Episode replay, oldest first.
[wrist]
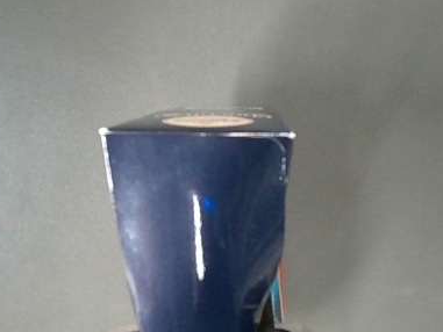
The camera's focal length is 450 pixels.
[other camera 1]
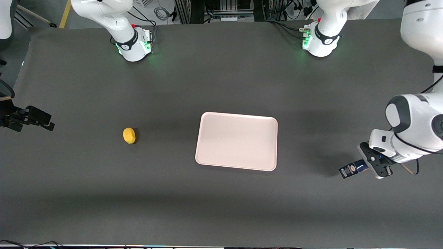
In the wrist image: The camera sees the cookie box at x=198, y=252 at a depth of 0.095 meters.
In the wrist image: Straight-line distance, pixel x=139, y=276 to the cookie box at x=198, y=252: 0.015 meters.
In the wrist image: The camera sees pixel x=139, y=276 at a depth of 0.100 meters.
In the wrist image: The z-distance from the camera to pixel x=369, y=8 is 0.265 meters.
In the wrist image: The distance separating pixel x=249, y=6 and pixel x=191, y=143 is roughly 0.208 meters.
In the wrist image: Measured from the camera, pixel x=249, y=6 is 0.274 meters away.
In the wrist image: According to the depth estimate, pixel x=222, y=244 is 0.095 meters from the camera.
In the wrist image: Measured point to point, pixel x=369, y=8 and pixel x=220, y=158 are 0.217 meters apart.
